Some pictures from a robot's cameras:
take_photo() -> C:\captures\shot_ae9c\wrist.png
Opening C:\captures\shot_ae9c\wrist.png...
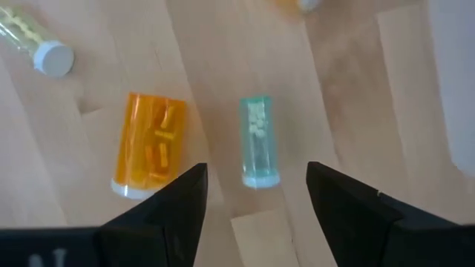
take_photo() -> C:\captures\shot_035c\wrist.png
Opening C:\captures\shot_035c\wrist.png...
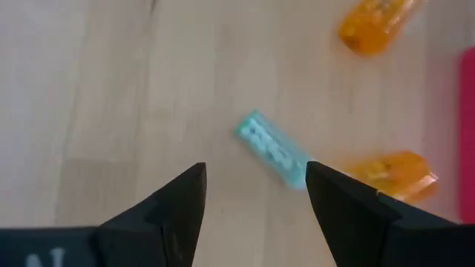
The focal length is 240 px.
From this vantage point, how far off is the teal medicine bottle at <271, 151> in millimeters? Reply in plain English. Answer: Its depth is about 178 millimetres.
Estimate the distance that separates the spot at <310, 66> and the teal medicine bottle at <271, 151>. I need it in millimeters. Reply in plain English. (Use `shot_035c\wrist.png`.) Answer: Just about 80 millimetres.
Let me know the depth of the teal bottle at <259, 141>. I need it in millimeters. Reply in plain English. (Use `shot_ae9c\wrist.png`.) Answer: 187 millimetres or so.
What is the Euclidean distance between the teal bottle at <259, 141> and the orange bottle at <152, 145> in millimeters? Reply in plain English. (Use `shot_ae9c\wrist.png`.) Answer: About 79 millimetres.
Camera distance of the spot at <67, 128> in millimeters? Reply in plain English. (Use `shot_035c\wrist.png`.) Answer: 162 millimetres or so.
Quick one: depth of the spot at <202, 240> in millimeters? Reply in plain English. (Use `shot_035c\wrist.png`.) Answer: Estimated at 176 millimetres.
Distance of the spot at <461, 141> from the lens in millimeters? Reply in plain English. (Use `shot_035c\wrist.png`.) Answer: About 216 millimetres.
